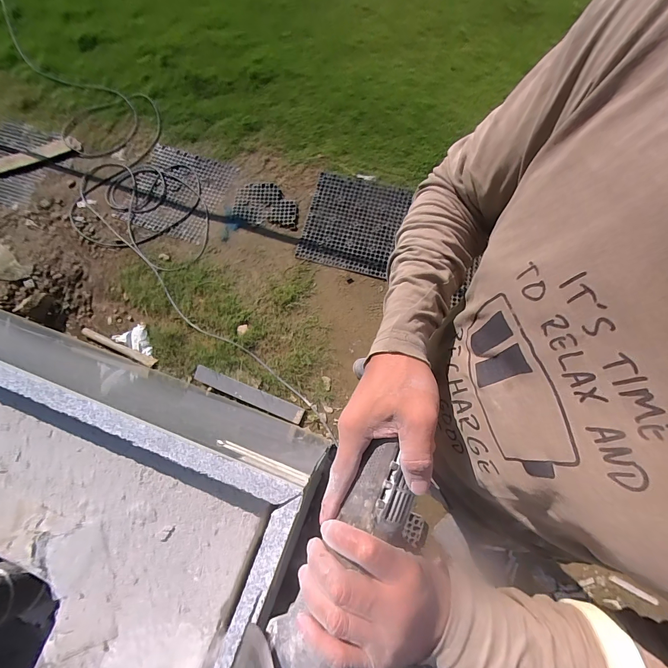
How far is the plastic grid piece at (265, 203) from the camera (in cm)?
159.9
